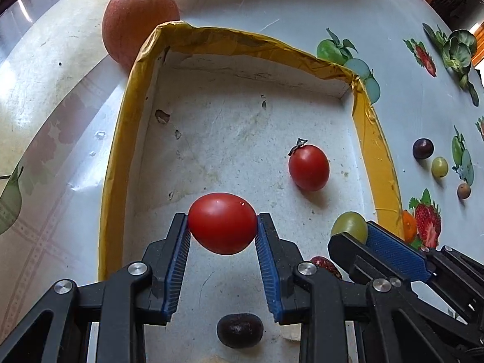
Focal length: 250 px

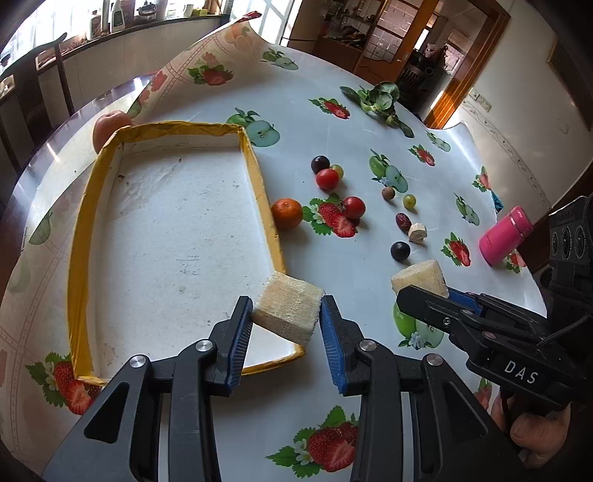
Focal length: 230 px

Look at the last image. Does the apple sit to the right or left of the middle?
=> left
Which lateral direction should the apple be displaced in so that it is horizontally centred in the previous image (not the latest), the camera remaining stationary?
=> right
